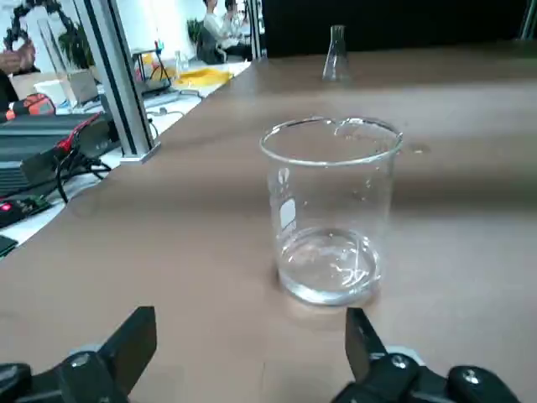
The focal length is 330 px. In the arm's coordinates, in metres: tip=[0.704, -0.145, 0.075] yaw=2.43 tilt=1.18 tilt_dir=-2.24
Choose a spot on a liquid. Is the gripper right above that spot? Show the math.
Liquid: pixel (329, 264)
Where the gripper would land: (270, 398)
Offset right in the image ≈ 0.047 m
Offset up in the image ≈ 0.085 m
Image right, in the arm's axes = (cos(yaw), sin(yaw)) = (cos(2.43), sin(2.43)) = (-0.757, 0.653)
Image up, in the arm's axes = (-sin(yaw), cos(yaw)) = (-0.653, -0.757)
Move = offset right · image right + offset up · image up = 0.047 · (-0.757, 0.653) + 0.085 · (-0.653, -0.757) = (-0.091, -0.034) m
Target = tip + move = (0.704, -0.145) + (-0.091, -0.034) = (0.613, -0.179) m
Distance to move = √((-0.091)² + (-0.034)²) = 0.097 m
Lined up (within 0.02 m)? 0.097 ≥ 0.02, so no
